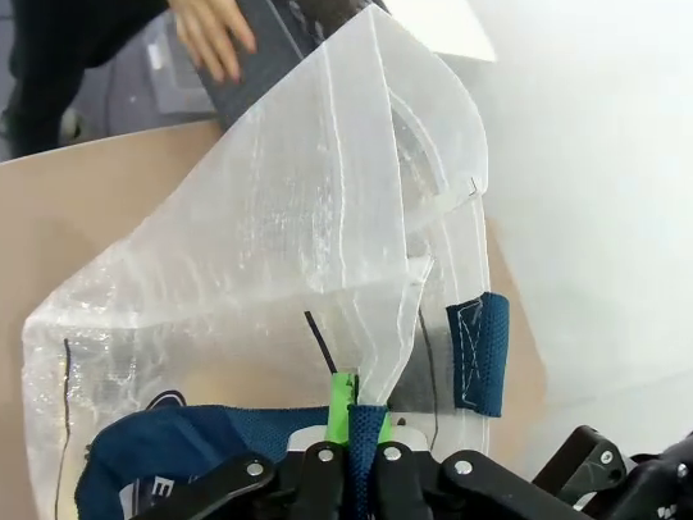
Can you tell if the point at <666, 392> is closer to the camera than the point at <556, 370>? yes
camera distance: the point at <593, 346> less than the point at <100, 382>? no
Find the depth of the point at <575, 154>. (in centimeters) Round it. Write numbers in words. one hundred eight centimetres
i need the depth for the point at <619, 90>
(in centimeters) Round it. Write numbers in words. ninety-six centimetres
